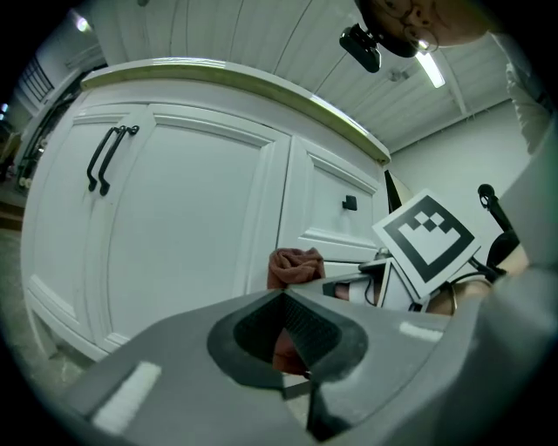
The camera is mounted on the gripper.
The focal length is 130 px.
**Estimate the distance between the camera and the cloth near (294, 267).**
138 mm

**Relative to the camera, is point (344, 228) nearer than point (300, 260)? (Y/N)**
N

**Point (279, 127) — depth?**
224 mm

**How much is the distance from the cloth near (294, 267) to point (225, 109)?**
289 mm

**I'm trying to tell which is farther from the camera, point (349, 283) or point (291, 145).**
point (291, 145)

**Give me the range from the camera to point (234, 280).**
165 mm

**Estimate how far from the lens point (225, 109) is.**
187 mm

